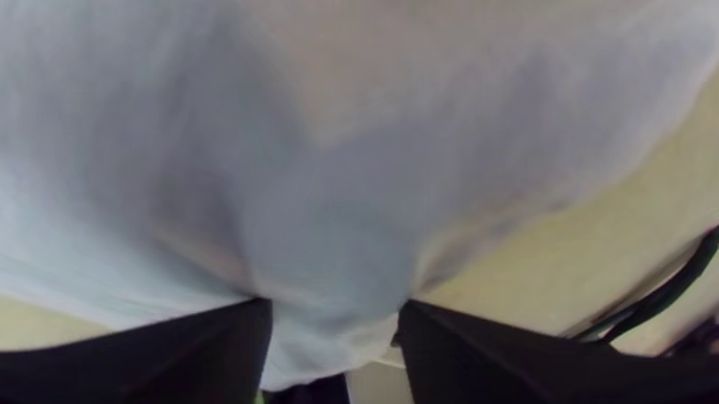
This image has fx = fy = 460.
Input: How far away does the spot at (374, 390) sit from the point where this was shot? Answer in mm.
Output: 149 mm
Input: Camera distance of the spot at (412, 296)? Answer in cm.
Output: 12.9 cm
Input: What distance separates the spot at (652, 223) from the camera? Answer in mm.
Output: 141 mm
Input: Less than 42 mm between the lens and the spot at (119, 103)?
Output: nope
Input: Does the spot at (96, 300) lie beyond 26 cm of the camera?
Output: nope
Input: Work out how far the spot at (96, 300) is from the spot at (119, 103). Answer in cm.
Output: 6.3 cm
